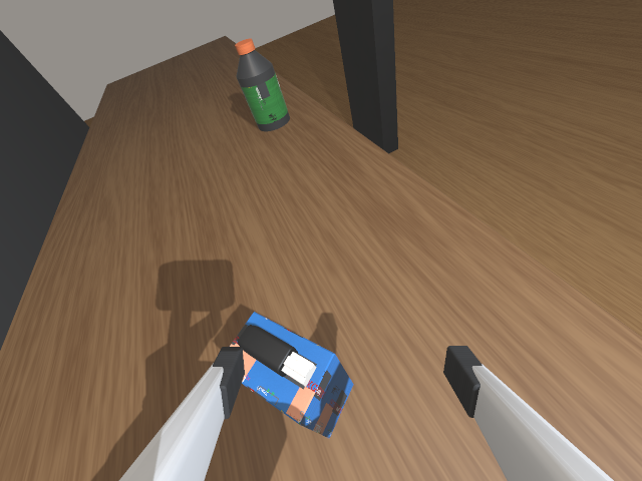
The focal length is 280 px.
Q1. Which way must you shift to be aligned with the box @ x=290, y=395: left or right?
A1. Left.

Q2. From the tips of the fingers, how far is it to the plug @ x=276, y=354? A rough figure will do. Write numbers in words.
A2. Six centimetres.

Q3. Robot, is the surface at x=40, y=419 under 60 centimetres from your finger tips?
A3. Yes.

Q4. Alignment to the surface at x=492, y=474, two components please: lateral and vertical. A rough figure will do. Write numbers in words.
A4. Right by ten centimetres, then down by eleven centimetres.

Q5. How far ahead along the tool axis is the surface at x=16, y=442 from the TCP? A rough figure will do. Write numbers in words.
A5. Ten centimetres.

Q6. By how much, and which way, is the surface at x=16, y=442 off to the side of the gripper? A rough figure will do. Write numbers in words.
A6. Left by twenty-nine centimetres.

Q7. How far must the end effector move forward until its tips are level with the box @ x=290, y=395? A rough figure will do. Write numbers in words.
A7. Three centimetres.

